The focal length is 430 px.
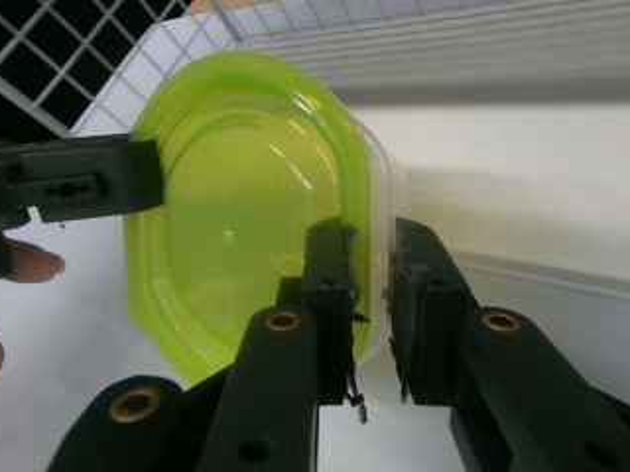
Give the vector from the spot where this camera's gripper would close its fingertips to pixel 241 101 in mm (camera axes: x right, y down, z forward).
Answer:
(-33, -47, 17)

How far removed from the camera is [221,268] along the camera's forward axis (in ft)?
0.46

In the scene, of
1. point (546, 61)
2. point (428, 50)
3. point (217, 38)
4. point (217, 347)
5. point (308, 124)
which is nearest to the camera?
point (308, 124)

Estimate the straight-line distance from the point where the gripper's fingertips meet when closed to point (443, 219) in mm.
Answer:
86

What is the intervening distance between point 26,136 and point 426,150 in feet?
1.59

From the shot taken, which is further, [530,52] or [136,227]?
[530,52]

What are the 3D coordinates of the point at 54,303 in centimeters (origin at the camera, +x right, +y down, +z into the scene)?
(-18.7, 4.9, 31.0)

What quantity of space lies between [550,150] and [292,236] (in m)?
0.12

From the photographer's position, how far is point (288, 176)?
12.6cm

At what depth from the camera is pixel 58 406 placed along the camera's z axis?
0.26m

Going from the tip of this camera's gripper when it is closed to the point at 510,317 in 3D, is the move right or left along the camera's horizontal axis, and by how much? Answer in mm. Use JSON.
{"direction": "right", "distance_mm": 22}

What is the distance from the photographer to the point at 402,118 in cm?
22.4

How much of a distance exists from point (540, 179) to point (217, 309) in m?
0.14

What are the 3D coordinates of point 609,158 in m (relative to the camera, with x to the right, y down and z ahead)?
(0.115, -0.030, 0.163)

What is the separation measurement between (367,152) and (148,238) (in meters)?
0.08

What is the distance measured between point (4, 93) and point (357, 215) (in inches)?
9.12

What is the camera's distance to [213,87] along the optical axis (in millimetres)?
131

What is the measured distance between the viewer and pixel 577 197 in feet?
0.53

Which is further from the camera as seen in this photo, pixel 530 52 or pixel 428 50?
pixel 428 50

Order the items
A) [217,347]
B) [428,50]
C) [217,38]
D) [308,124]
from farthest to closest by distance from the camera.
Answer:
1. [217,38]
2. [428,50]
3. [217,347]
4. [308,124]

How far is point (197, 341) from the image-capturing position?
0.15m

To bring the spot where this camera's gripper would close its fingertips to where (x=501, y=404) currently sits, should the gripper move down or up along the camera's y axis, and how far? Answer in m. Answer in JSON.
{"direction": "down", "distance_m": 0.016}

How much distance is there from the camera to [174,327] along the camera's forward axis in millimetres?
149

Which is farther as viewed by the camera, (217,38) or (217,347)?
(217,38)

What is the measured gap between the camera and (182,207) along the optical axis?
14.8 centimetres

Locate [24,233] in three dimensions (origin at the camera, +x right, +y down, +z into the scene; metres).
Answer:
(-0.261, -0.003, 0.388)

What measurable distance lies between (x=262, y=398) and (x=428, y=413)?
12.5cm
